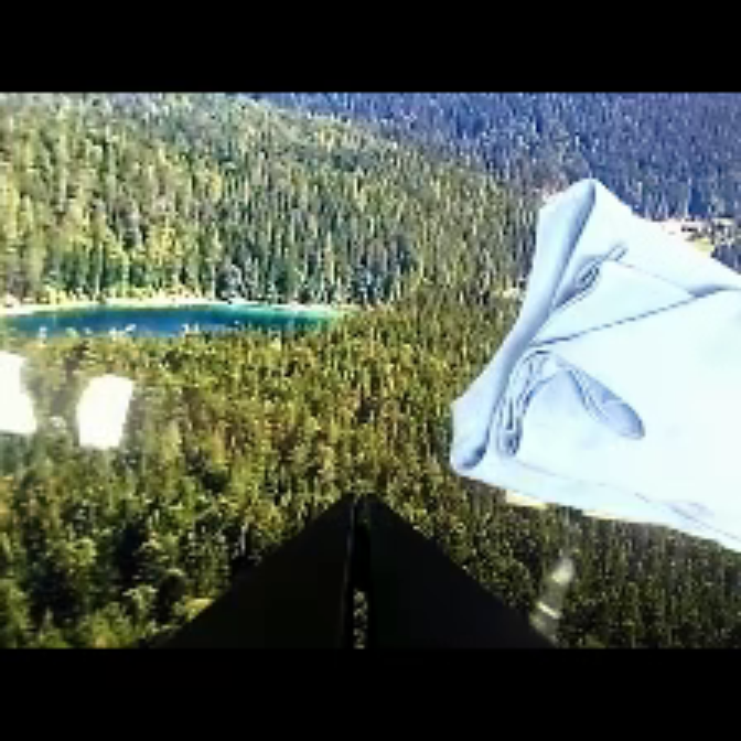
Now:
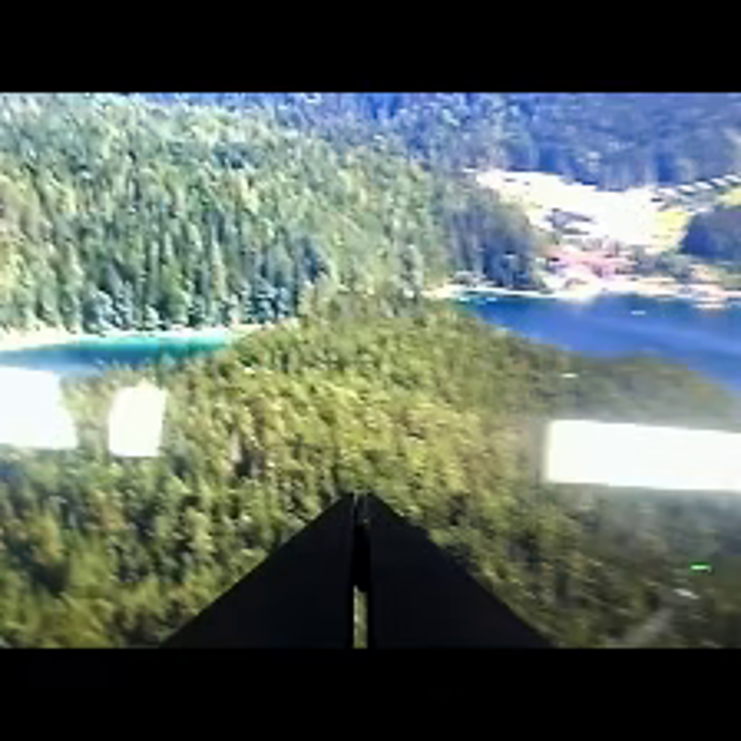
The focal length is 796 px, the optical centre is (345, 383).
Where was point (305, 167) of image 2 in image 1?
[404, 175]
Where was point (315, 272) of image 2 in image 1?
[405, 266]
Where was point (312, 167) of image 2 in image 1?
[409, 175]
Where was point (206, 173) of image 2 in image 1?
[326, 173]
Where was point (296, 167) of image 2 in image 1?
[396, 174]
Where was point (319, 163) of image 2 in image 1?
[415, 173]
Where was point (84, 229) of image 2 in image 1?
[225, 212]
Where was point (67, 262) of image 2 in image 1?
[209, 238]
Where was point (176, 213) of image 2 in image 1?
[299, 204]
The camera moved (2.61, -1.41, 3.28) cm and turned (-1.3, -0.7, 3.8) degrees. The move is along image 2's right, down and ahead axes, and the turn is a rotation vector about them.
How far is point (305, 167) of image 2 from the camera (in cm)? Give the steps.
Same point in image 1: (404, 175)
Lens distortion: small
Corrected for the turn = (404, 175) rotated by (1.3, 0.7, -3.8) degrees = (400, 152)
Shift in x = 400 - 305 = 95 px
Pixels from centre = 400 - 345 = 55 px
Depth = (focal length * move right - pixels from centre * move ahead) / shift = (796 * 2.61 - 55 * 3.28) / 95 = (2077.56 - 180.4) / 95 = 1897.16 / 95 = 20.0 cm
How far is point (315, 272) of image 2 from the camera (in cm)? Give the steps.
Same point in image 1: (405, 266)
Lens distortion: small
Corrected for the turn = (405, 266) rotated by (1.3, 0.7, -3.8) degrees = (406, 243)
Shift in x = 406 - 315 = 91 px
Pixels from centre = 406 - 345 = 61 px
Depth = (focal length * move right - pixels from centre * move ahead) / shift = (796 * 2.61 - 61 * 3.28) / 91 = (2077.56 - 200.08) / 91 = 1877.48 / 91 = 20.6 cm
